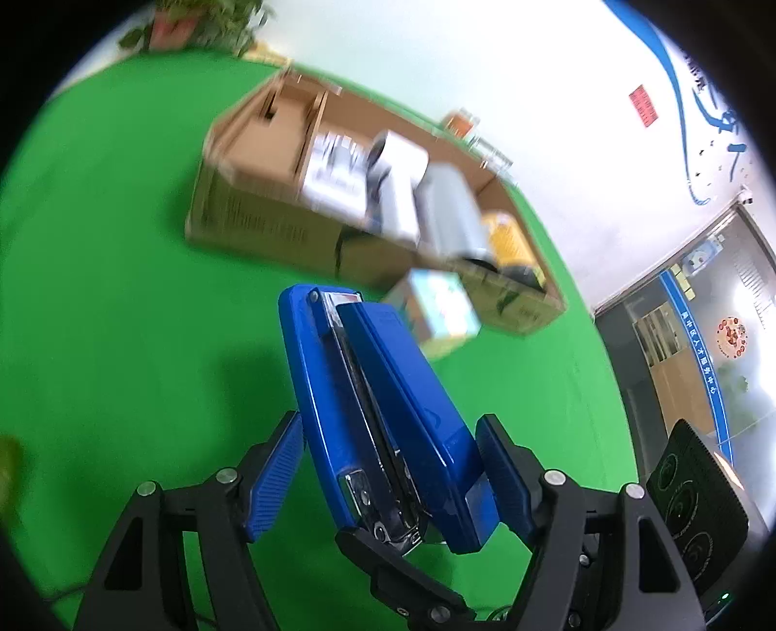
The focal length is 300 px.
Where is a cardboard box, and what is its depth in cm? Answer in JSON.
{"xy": [249, 207], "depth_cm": 18.2}
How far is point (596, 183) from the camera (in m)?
1.036
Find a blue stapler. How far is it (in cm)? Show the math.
Location: (397, 461)
Endpoints: (308, 444), (448, 397)
Apparent span = sqrt((448 - 308)^2 + (444 - 397)^2) = 148 px
Actual span ≈ 5.9 cm
Distance from the camera = focal length * actual span / apparent span = 300 * 5.9 / 148 = 12.0 cm
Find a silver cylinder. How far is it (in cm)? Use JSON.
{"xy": [454, 231], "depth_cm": 26.0}
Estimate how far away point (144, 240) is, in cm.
16.7
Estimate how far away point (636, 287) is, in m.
1.732
